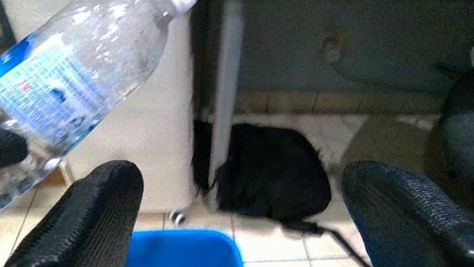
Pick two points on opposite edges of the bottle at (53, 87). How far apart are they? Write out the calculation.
True size ≈ 5.5 cm
Edges: (20, 41), (88, 134)
Apparent size = √((88 - 20)² + (134 - 41)²) = 115 px
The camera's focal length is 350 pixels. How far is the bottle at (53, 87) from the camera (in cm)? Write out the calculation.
Depth = focal length × true size / apparent size = 350 × 5.5 / 115 = 16.7 cm
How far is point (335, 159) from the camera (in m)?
1.166
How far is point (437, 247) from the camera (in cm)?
6.2
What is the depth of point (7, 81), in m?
0.159
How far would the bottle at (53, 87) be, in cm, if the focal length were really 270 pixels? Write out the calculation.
Depth = focal length × true size / apparent size = 270 × 5.5 / 115 = 12.9 cm
